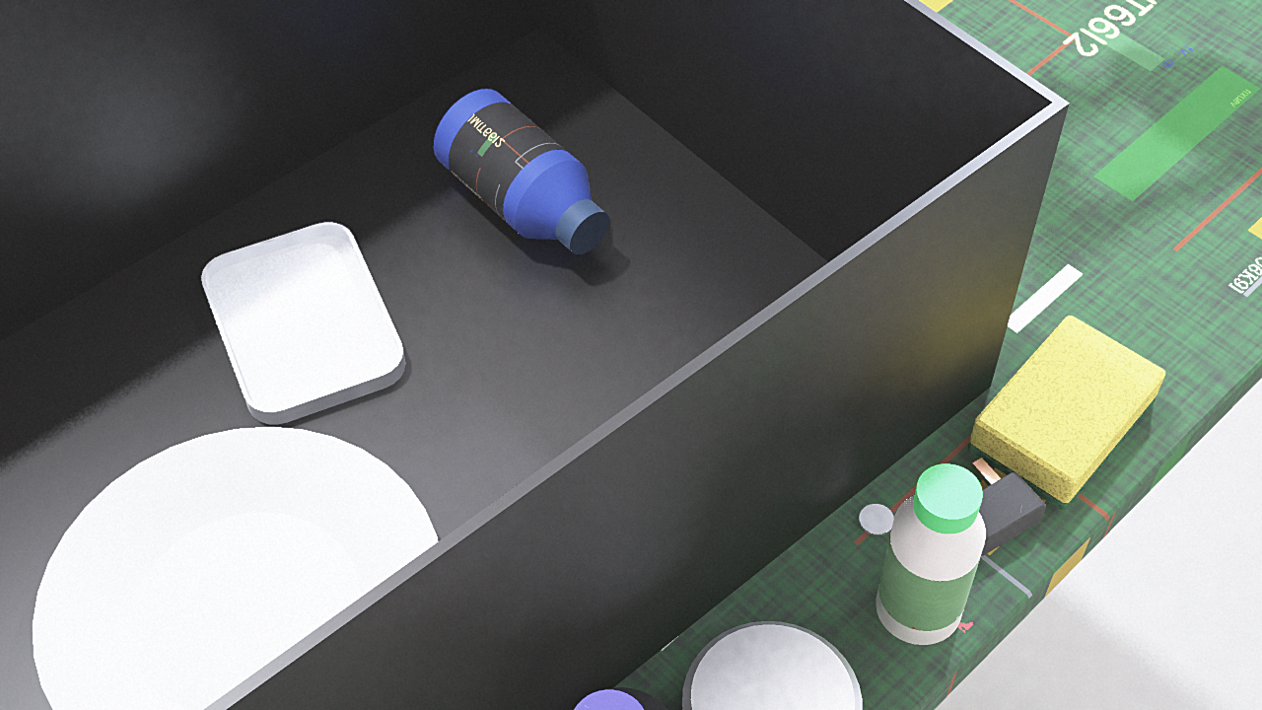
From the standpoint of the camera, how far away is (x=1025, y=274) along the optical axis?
3.222 ft

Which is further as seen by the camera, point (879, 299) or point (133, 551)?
point (133, 551)

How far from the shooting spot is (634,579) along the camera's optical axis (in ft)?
2.486

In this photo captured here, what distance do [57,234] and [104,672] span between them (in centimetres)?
25.9

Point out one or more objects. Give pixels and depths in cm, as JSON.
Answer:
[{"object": "bottle", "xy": [520, 172], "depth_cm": 96.0}, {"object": "sponge", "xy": [1066, 411], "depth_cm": 88.7}]

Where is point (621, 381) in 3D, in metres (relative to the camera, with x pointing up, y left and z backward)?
(-0.015, 0.005, -0.934)

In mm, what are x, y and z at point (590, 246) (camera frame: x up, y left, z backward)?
(64, 24, -973)

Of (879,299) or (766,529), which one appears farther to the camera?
(766,529)

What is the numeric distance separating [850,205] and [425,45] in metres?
0.296

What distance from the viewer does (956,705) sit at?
1588 millimetres

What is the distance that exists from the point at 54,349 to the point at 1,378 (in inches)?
1.29

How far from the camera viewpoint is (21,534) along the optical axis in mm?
878

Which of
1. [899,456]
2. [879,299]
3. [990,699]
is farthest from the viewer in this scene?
[990,699]

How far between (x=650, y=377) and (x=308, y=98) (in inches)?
10.74

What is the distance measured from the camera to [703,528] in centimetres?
77.6

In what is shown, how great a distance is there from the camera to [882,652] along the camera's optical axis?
0.835 metres

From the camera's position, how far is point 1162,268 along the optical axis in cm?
98.4

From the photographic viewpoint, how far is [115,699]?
2.653ft
